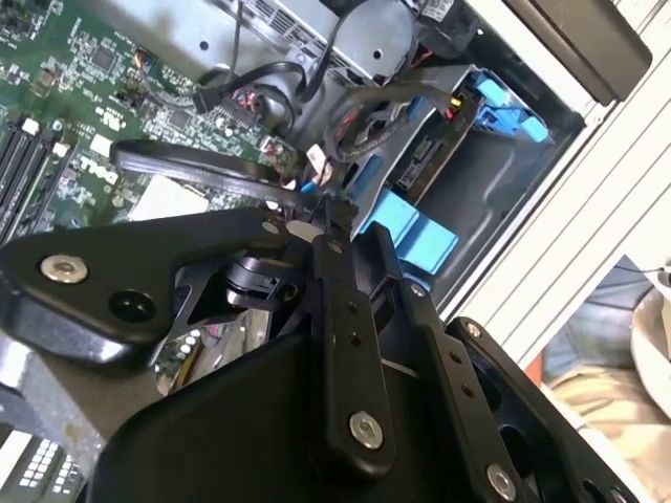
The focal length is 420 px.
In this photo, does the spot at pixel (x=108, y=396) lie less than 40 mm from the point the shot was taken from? No
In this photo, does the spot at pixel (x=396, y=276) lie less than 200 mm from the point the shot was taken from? Yes
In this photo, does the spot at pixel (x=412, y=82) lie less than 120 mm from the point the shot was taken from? No
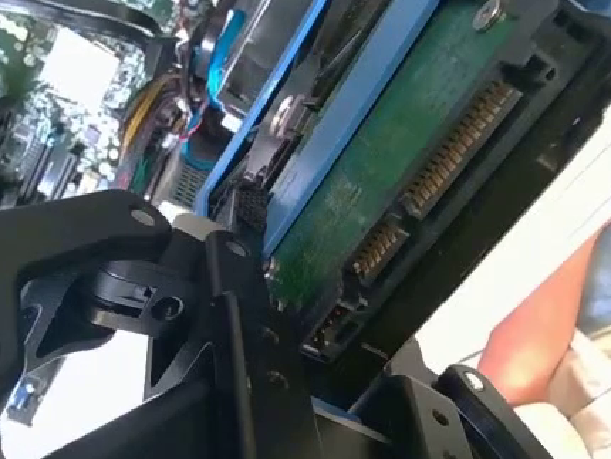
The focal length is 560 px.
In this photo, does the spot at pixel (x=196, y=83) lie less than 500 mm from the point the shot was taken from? Yes
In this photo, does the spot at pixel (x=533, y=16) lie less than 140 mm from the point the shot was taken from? Yes
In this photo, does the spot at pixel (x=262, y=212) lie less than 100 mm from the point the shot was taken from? No
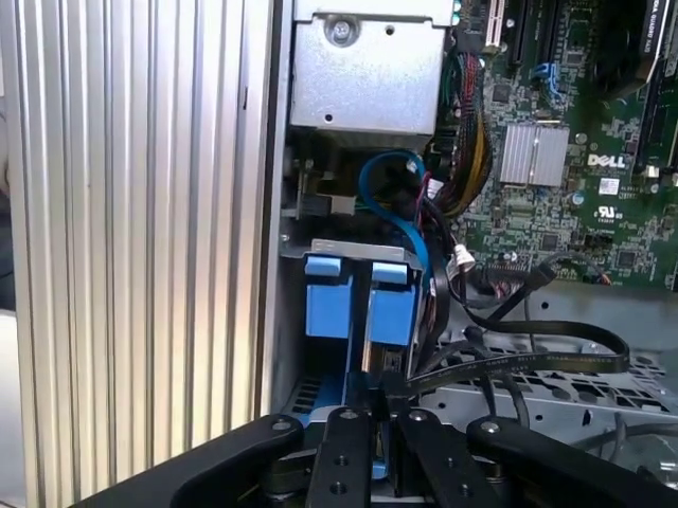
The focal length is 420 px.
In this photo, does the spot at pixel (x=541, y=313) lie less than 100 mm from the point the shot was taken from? No
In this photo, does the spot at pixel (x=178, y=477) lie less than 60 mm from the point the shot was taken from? No
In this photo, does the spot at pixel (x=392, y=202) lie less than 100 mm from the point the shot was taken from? No
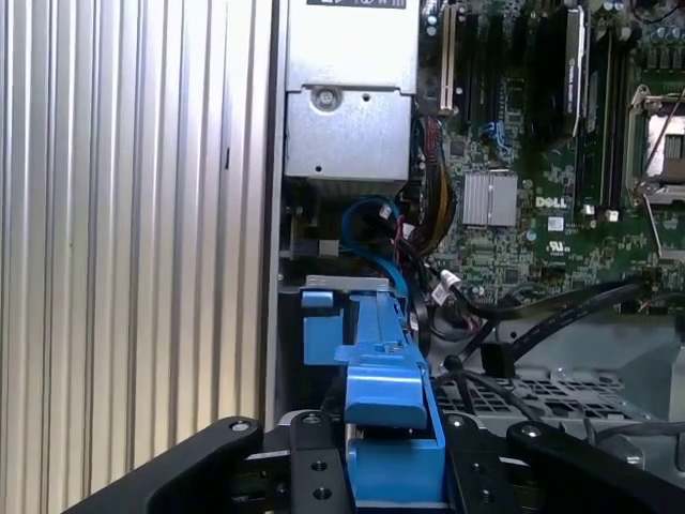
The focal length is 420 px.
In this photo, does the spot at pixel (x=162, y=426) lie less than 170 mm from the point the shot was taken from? No
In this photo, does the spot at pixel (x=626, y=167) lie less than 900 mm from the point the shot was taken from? Yes
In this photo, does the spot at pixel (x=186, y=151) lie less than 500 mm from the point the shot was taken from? Yes
